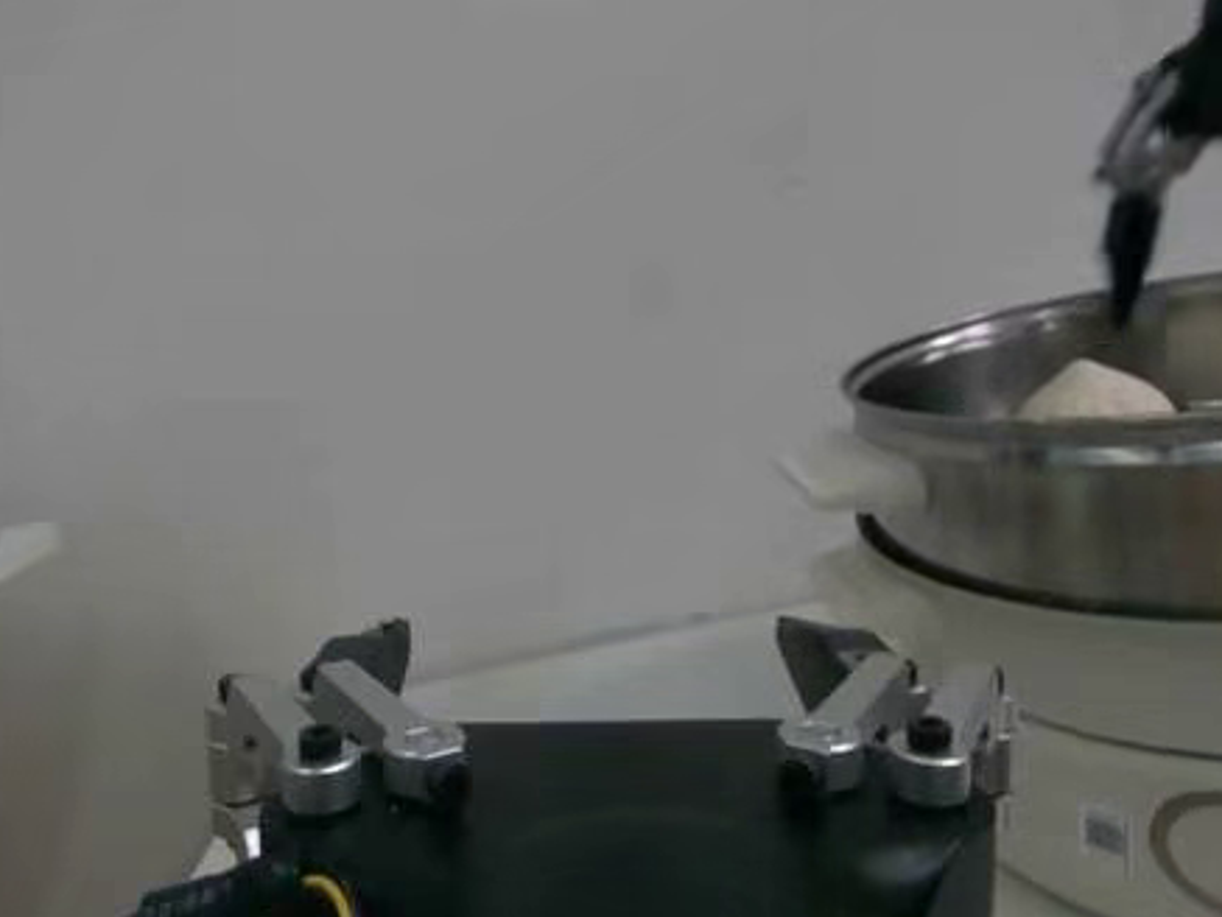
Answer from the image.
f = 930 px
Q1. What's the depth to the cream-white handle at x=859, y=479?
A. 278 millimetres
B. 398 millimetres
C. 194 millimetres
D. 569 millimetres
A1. B

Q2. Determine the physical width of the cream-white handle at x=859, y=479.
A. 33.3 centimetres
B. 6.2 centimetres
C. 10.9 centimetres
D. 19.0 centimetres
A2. B

